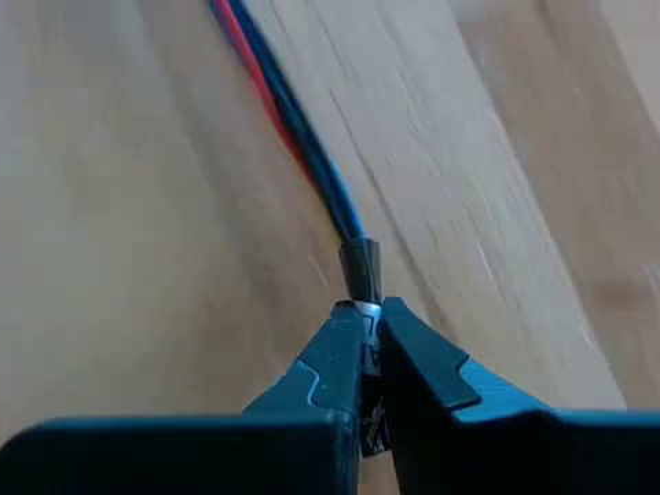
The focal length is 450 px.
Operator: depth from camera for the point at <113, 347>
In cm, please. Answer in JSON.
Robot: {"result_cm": 12.6}
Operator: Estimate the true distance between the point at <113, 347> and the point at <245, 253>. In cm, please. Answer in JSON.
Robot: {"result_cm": 4.6}
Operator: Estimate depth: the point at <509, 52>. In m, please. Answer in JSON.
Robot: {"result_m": 0.133}
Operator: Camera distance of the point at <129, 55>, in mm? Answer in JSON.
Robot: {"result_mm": 130}
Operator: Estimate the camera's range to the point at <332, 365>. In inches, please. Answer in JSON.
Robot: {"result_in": 2.8}
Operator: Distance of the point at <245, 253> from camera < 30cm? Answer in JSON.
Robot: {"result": true}
